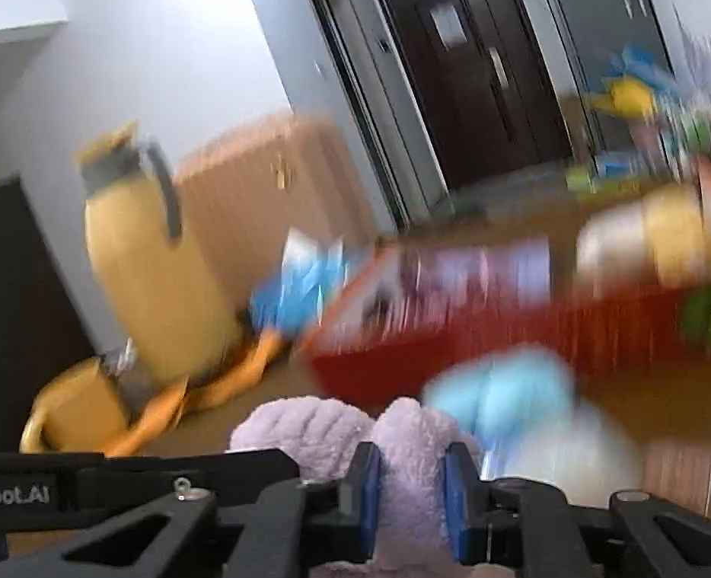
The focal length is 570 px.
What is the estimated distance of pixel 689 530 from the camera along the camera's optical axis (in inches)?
2.81

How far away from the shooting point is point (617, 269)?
44.3cm

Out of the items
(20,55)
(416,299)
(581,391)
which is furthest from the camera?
(20,55)

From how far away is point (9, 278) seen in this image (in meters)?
0.59

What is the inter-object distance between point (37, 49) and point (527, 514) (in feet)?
14.30

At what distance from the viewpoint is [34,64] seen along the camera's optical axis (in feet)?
11.08

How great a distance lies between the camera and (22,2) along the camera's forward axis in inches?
112.99

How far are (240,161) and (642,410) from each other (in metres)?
0.58

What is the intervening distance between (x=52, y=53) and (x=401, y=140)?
2.75 metres

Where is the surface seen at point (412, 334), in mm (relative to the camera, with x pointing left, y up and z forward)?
(-37, -30, 368)

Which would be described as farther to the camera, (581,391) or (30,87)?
(30,87)

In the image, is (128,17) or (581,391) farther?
(128,17)

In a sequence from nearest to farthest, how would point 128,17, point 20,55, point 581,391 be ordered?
point 581,391, point 128,17, point 20,55

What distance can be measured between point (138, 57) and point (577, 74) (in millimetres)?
2559

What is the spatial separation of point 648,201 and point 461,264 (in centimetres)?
19.1

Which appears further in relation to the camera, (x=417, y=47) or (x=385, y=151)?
(x=417, y=47)

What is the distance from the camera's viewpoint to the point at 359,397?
0.41m

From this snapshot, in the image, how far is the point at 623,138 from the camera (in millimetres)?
2808

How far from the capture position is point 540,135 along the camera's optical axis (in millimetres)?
4574

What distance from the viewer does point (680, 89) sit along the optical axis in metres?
2.08

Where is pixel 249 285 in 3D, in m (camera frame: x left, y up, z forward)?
(0.150, 0.006, 0.791)

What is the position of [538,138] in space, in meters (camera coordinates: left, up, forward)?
(-1.554, 1.320, 4.594)

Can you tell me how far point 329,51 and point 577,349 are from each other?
3725 millimetres
